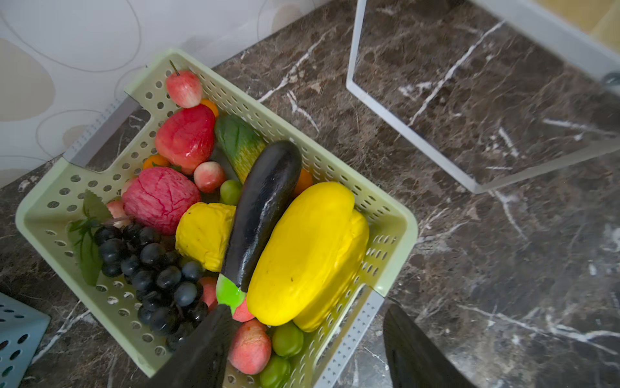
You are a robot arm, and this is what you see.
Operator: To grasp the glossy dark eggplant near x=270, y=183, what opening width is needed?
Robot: 36mm.
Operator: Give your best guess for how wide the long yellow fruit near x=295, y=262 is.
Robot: 55mm.
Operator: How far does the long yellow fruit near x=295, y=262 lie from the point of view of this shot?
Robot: 157mm.
